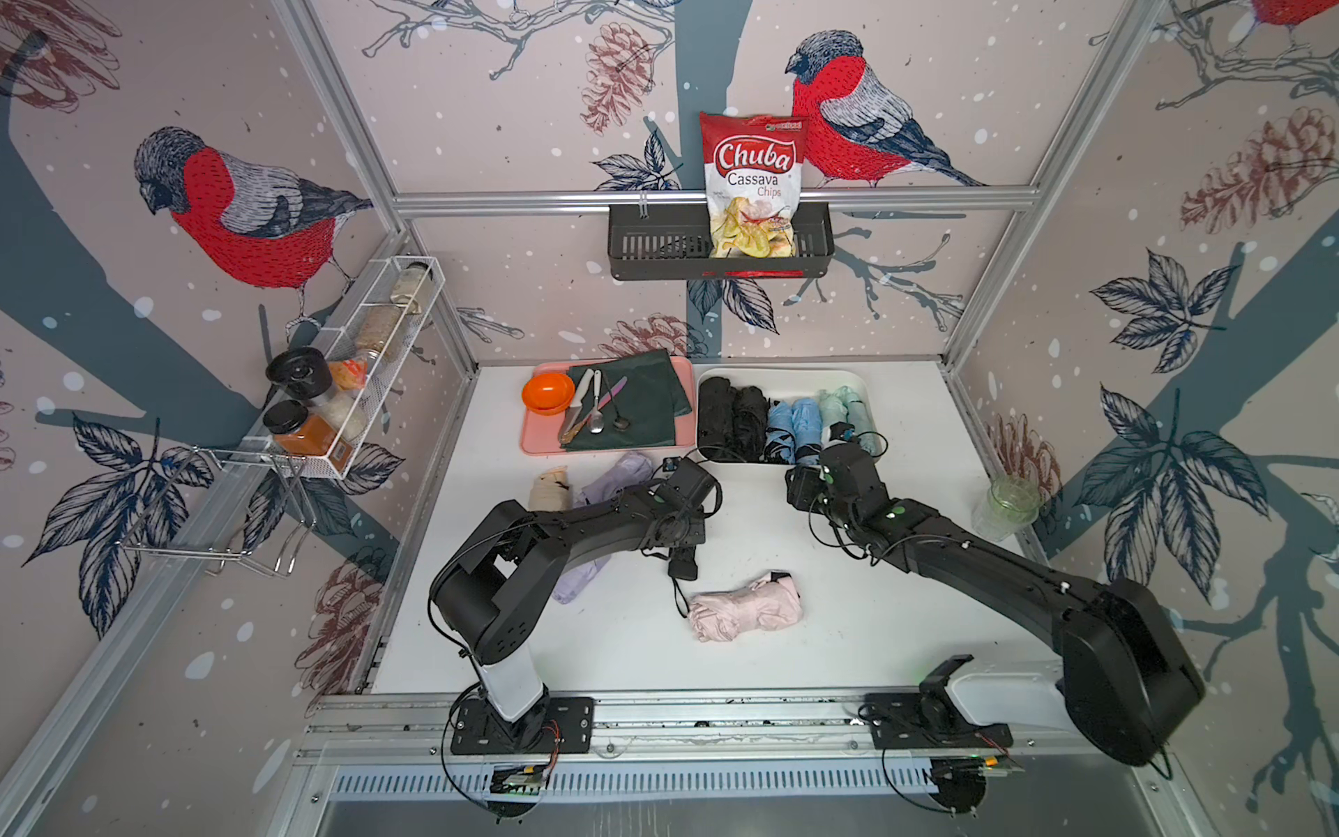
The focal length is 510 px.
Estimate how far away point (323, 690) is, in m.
0.784
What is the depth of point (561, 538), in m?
0.508
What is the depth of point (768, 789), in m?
0.706
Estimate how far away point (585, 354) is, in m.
1.258
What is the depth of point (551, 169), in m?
0.919
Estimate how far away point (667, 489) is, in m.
0.743
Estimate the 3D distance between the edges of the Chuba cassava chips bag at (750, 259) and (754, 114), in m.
0.232
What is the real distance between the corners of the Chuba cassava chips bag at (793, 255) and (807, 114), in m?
0.225
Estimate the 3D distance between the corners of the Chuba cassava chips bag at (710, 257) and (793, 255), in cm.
14.5
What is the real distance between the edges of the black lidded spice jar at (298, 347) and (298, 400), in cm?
7.1
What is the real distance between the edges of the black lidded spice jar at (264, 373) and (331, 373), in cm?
7.0
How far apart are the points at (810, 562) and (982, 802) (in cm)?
38.5
